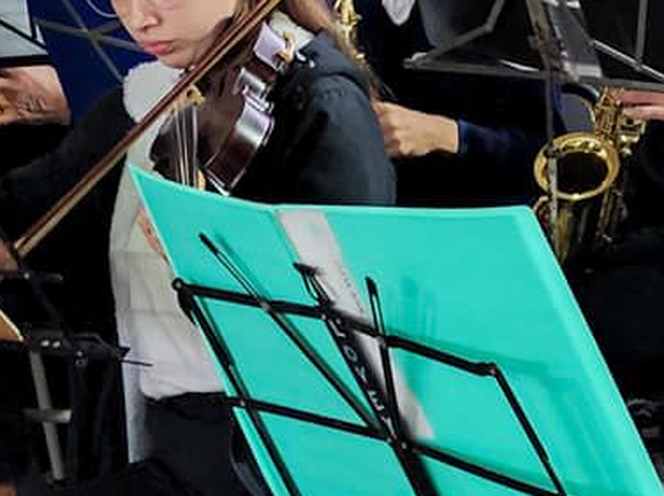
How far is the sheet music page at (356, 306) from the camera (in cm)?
164.1
